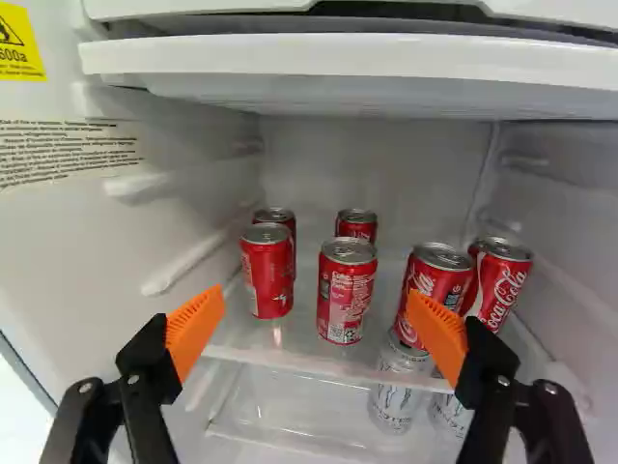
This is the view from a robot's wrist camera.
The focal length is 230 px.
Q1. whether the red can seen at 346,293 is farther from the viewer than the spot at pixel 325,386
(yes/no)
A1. no

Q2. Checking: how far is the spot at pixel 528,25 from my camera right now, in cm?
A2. 10.4 cm

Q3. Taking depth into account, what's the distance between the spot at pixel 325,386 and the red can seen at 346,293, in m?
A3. 0.271 m

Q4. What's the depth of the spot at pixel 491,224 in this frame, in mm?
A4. 360 mm

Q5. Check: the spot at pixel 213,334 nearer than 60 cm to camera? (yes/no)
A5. yes

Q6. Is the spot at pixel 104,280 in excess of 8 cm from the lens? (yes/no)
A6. yes

